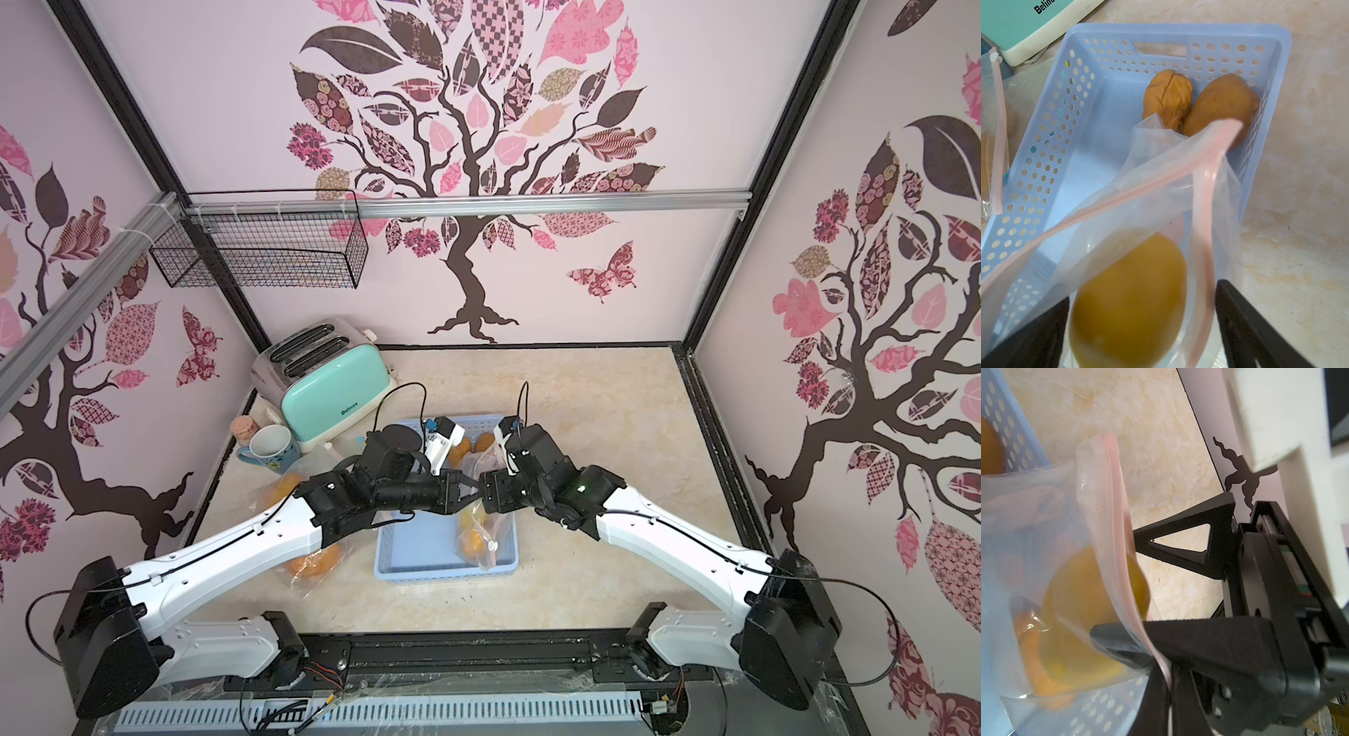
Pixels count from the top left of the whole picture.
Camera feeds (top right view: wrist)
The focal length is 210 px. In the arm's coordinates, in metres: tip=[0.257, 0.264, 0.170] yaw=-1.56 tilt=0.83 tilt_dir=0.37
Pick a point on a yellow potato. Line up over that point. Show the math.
Yellow potato: at (1127, 302)
Going straight down, the gripper lands at: (1142, 294)
Error right in the image ~ -0.005 m
Error up in the image ~ -0.003 m
Image right, in the arm's axes = (cos(yaw), sin(yaw)) = (cos(-1.56), sin(-1.56)) = (0.011, -1.000)
Image up, in the arm's axes = (-sin(yaw), cos(yaw)) = (1.000, 0.011)
Move = error right * image right + error up * image up = -0.005 * (0.011, -1.000) + (-0.003) * (1.000, 0.011) = (-0.003, 0.005) m
Goal = tip + move = (0.257, 0.264) + (-0.003, 0.005) = (0.254, 0.269) m
Length of the move = sqrt((-0.003)**2 + 0.005**2) = 0.006 m
Lined up already (within 0.02 m)? 0.006 < 0.02, so yes
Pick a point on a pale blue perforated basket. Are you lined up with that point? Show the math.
Pale blue perforated basket: at (1172, 31)
Going straight down, the gripper lands at: (1142, 294)
Error right in the image ~ 0.007 m
Error up in the image ~ 0.217 m
Image right, in the arm's axes = (cos(yaw), sin(yaw)) = (cos(-1.56), sin(-1.56)) = (0.011, -1.000)
Image up, in the arm's axes = (-sin(yaw), cos(yaw)) = (1.000, 0.011)
Move = error right * image right + error up * image up = 0.007 * (0.011, -1.000) + 0.217 * (1.000, 0.011) = (0.217, -0.005) m
Goal = tip + move = (0.257, 0.264) + (0.217, -0.005) = (0.474, 0.259) m
Length of the move = sqrt(0.217**2 + (-0.005)**2) = 0.217 m
Lined up (within 0.02 m)? 0.217 >= 0.02, so no
